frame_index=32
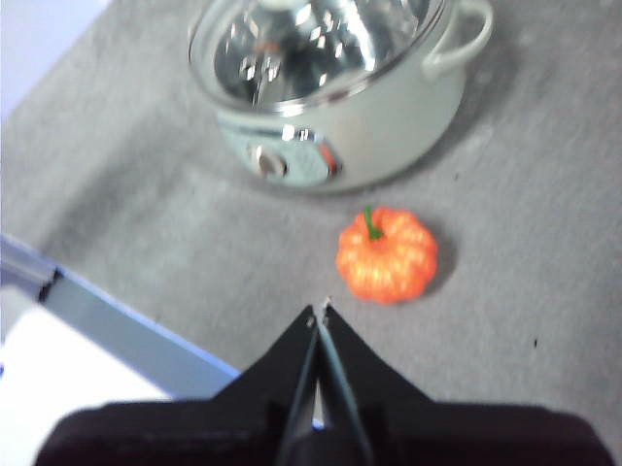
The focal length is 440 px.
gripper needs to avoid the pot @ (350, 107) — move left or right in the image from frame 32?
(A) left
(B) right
A
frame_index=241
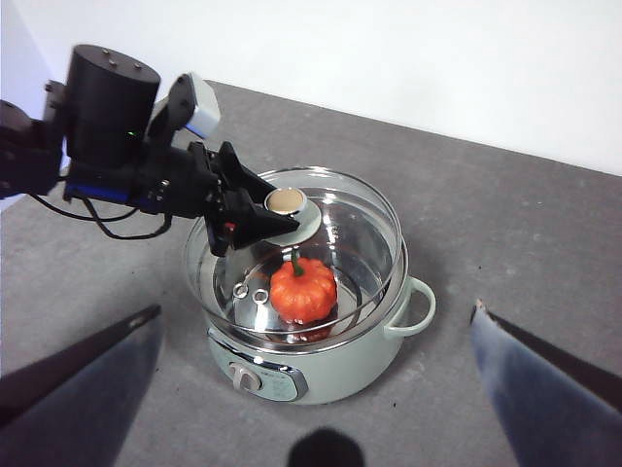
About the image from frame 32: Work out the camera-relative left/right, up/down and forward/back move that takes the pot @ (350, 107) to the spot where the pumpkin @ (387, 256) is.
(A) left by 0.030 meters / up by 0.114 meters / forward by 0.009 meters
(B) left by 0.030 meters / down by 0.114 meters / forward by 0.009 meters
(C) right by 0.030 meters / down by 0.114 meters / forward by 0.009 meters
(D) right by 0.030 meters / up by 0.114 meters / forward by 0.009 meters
C
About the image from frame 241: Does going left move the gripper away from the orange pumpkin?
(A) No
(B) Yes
A
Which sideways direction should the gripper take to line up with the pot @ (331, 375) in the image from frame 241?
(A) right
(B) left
A
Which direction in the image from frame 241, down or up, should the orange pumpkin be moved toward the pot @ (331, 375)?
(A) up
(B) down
B
